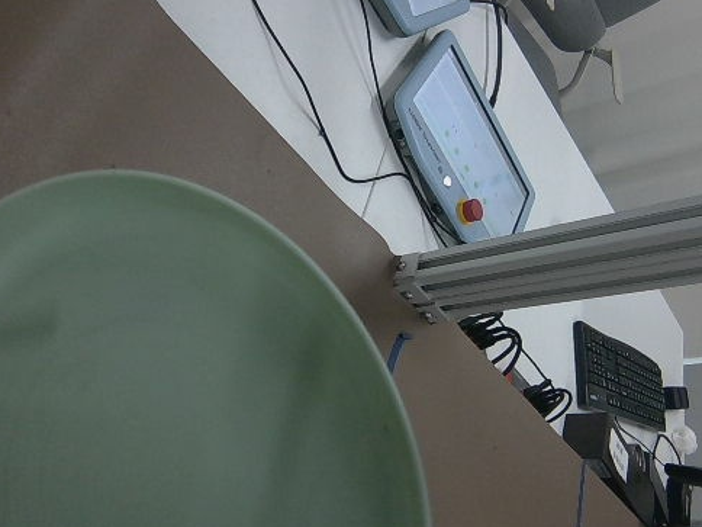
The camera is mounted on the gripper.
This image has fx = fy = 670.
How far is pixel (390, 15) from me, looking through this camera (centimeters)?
82.9 cm
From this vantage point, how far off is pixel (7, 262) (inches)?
7.9 in
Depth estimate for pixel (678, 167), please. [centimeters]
251.1 cm
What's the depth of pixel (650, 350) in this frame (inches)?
59.1 in
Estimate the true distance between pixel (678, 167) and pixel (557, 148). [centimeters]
153.3 cm
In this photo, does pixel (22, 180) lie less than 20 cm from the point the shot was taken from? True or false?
false
